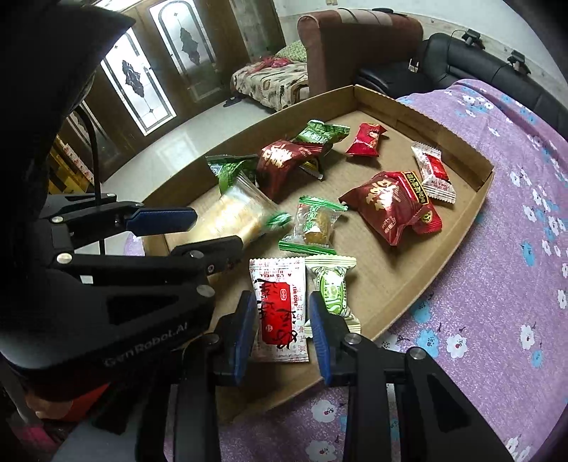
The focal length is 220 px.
The surface at <347, 169> is at a depth of 20 centimeters.
In camera coordinates, the yellow cake packet located at <235, 216> has a depth of 16 centimeters.
In the depth comparison of the surface at <249, 86> and the pale green candy located at <332, 291>, the closer one is the pale green candy located at <332, 291>.
Between the surface at <307, 359> and the surface at <191, 127>, the one that lies farther from the camera is the surface at <191, 127>.
